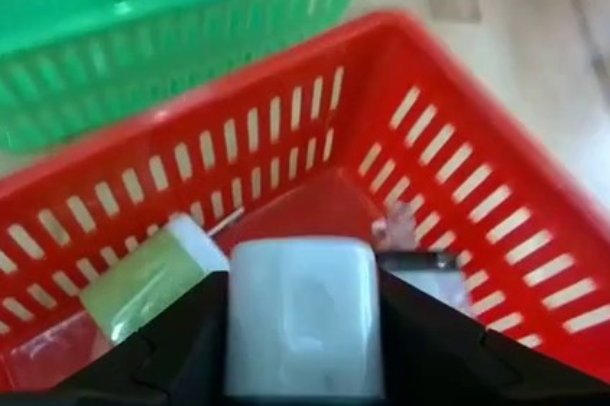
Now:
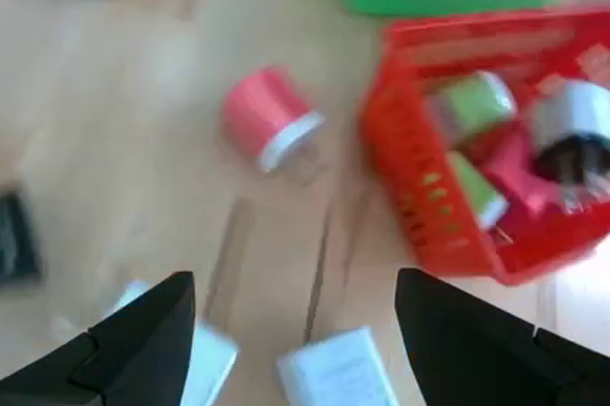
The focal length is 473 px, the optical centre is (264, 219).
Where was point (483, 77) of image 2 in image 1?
[169, 234]
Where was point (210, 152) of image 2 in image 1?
out of view
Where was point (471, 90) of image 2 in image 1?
[150, 270]
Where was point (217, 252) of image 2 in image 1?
out of view
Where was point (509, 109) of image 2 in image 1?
hidden
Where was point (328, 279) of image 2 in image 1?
out of view
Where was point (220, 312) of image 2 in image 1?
out of view
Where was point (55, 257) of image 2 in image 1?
out of view
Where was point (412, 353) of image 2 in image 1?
on the gripper
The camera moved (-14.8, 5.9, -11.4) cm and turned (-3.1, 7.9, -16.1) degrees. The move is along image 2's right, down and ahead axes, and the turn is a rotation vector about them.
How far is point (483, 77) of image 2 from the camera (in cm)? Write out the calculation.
In image 1: (169, 234)
Lens distortion: small
Without the rotation = (169, 234) rotated by (3.1, -7.9, 16.1) degrees = (103, 171)
Parallax in x = 103 - 483 = -380 px
Pixels from centre = 103 - 264 = -161 px
Depth = (focal length * move right - pixels from centre * move ahead) / parallax = (473 * (-14.8) - (-161) * (-11.4)) / (-380) = (-7000.4 - 1835.4) / (-380) = -8835.8 / (-380) = 23.3 cm
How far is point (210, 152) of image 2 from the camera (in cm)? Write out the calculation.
In image 1: out of view, so can't triangulate
Depth by eye ~ 21.1 cm
